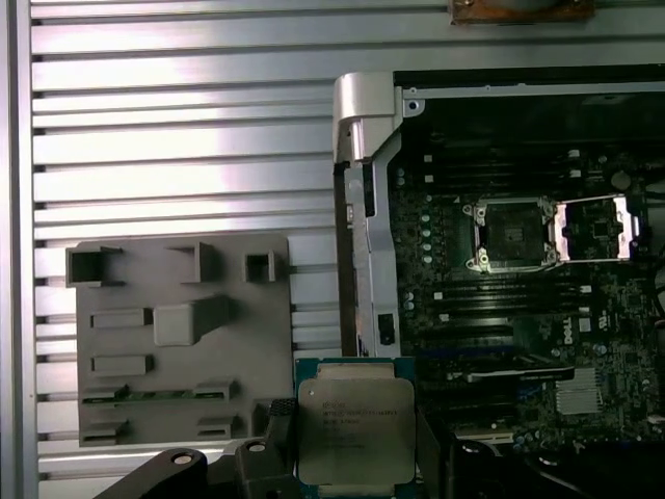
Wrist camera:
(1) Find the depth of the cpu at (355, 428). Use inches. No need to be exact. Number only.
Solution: 6
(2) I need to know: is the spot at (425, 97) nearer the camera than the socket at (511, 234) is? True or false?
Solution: True
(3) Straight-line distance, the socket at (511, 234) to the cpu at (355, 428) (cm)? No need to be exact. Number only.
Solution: 33
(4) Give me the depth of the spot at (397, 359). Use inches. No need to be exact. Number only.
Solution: 6
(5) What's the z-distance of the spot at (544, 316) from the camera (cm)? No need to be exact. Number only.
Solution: 41
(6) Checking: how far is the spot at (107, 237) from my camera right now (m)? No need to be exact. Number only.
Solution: 0.43
